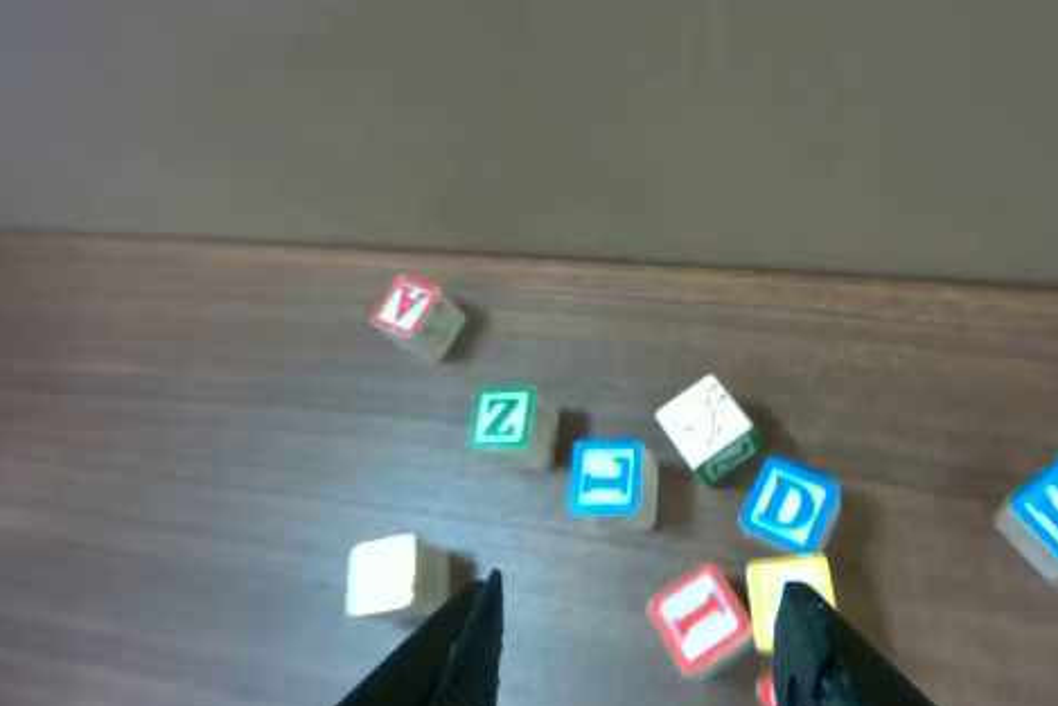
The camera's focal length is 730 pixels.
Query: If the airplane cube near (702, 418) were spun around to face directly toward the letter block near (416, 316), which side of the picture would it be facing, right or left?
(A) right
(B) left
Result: (B) left
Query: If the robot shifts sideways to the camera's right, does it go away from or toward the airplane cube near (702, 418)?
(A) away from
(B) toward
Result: (B) toward
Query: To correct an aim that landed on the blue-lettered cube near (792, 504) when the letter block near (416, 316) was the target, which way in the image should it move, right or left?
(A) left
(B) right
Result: (A) left
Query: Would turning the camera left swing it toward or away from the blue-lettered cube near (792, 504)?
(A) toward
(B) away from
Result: (B) away from
